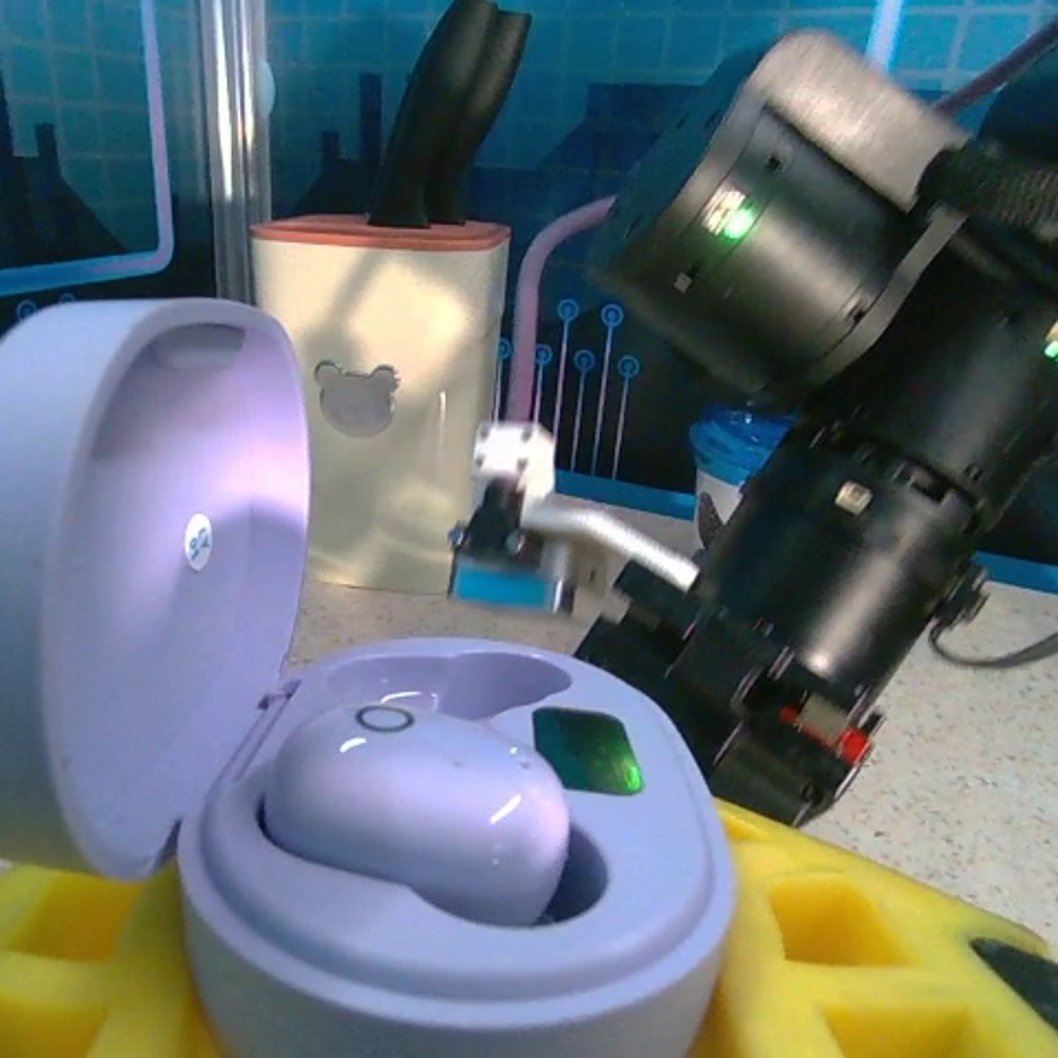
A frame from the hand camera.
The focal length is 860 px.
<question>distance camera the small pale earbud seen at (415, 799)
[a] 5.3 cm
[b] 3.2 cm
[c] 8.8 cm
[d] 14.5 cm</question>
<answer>[a]</answer>
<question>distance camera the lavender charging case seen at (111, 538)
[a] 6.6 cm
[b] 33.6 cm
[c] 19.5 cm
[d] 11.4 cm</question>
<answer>[a]</answer>
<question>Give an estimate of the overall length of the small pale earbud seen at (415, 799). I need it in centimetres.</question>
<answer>2.0 cm.</answer>
